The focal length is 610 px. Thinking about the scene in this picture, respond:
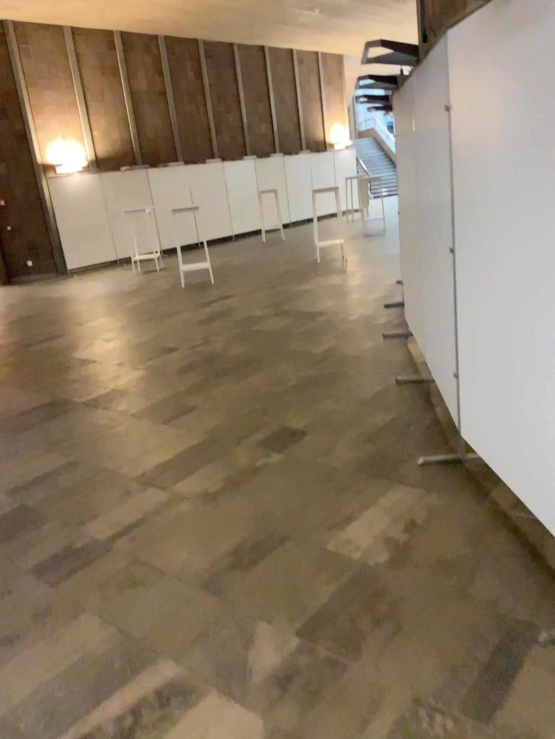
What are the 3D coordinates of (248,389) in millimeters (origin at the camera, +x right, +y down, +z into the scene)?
(-195, 201, 4355)

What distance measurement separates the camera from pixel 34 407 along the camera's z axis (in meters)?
4.47

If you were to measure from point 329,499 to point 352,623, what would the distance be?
82cm

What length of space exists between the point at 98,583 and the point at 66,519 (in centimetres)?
64

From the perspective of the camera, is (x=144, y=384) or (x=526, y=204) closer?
(x=526, y=204)

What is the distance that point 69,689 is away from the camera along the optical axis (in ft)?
6.27

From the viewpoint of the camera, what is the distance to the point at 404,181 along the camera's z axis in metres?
3.70

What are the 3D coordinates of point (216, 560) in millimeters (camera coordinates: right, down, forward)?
(-241, 807, 2494)

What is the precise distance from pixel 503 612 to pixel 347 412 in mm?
1908

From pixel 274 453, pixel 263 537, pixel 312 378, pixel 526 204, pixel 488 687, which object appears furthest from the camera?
pixel 312 378

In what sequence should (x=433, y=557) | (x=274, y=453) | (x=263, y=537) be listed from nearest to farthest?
(x=433, y=557), (x=263, y=537), (x=274, y=453)

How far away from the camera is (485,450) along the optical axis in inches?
105

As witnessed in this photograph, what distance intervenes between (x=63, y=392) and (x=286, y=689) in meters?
3.35

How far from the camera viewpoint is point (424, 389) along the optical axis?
407cm

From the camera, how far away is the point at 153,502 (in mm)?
3051

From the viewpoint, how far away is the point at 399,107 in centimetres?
363

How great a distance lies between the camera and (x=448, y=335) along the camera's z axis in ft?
10.5

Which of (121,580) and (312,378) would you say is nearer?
(121,580)

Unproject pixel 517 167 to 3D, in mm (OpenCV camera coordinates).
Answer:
(791, -637, 2016)

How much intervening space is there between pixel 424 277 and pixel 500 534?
177 centimetres

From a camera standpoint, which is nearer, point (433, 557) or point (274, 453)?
point (433, 557)

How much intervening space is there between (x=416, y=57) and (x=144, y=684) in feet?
9.86

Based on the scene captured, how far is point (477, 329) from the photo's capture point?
259cm
